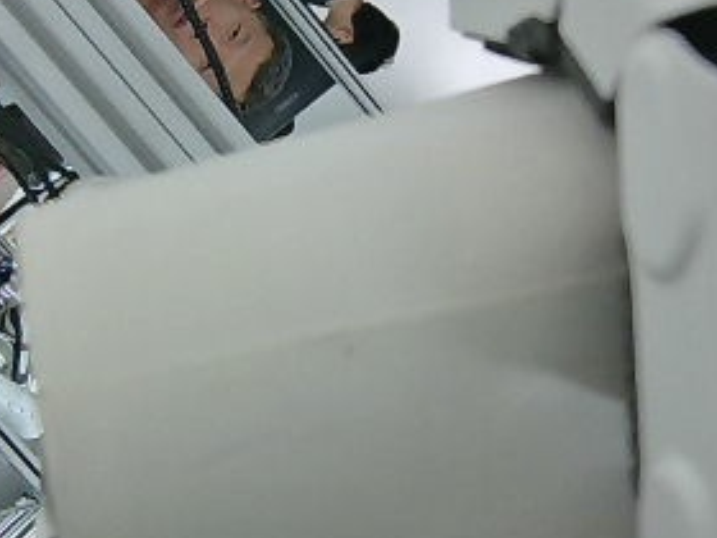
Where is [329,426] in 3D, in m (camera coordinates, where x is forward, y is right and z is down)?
(0.105, -0.003, 0.014)

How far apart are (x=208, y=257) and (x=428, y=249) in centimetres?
2.1

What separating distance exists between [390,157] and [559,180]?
0.054 feet

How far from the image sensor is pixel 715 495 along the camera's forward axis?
9.2 cm

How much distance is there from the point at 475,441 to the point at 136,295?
0.034m

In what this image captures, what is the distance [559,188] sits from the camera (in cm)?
10.9

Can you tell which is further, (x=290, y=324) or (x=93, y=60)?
(x=93, y=60)

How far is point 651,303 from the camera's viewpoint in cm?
9.7

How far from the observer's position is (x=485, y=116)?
116mm

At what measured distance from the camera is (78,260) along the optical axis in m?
0.115

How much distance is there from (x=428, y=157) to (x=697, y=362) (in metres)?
0.034

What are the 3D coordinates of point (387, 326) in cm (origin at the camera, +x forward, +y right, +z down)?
(10.6, 0.3, 0.5)

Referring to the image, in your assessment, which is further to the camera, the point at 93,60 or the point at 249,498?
the point at 93,60

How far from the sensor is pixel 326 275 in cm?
10.9

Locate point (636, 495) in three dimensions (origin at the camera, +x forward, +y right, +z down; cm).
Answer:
(10.6, 2.5, 2.0)

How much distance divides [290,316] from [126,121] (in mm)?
386

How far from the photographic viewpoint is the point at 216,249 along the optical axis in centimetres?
11.3

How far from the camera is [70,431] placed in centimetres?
10.8

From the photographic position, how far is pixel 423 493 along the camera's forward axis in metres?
0.106
